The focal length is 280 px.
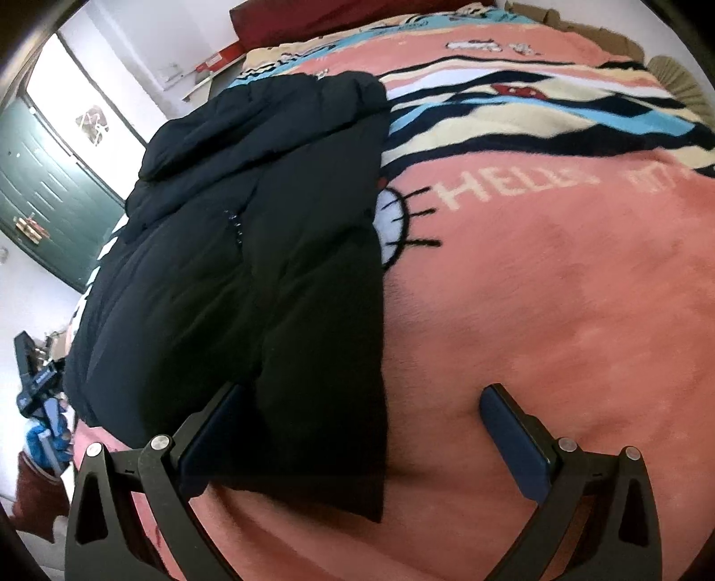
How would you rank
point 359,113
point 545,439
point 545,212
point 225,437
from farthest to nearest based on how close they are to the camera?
point 359,113
point 545,212
point 225,437
point 545,439

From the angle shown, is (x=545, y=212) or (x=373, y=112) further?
(x=373, y=112)

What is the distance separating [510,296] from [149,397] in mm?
164

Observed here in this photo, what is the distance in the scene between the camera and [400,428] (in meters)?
0.09

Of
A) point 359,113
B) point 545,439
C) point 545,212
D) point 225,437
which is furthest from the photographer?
point 359,113

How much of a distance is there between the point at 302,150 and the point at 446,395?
225mm

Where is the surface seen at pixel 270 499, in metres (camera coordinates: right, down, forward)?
(-0.040, 0.082, 0.090)

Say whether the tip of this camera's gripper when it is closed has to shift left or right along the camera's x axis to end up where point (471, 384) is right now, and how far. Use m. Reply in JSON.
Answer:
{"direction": "right", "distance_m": 0.037}

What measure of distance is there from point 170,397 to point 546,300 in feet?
0.54

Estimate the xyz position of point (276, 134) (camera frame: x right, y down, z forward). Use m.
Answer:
(-0.087, -0.170, 0.226)

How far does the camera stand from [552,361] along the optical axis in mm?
82

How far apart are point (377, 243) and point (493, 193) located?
69mm

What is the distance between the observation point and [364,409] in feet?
0.31

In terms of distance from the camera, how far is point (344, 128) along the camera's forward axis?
0.760 ft

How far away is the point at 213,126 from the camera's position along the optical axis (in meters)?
0.20

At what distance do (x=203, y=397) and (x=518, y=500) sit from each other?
130mm

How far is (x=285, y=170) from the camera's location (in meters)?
0.20

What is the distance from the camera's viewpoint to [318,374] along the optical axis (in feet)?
0.31

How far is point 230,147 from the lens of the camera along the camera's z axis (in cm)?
23.1

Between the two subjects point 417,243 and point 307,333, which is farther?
point 417,243

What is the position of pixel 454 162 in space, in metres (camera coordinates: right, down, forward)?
(0.056, -0.089, 0.148)

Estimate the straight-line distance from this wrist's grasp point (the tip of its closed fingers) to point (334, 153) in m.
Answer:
0.17

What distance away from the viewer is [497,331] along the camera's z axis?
9.5 centimetres

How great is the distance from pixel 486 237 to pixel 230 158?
251 millimetres

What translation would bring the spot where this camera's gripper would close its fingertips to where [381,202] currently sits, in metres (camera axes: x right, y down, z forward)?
(0.009, -0.095, 0.020)

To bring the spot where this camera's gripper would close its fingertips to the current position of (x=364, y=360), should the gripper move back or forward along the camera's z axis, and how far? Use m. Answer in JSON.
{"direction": "back", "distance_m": 0.029}

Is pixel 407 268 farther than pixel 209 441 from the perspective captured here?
Yes
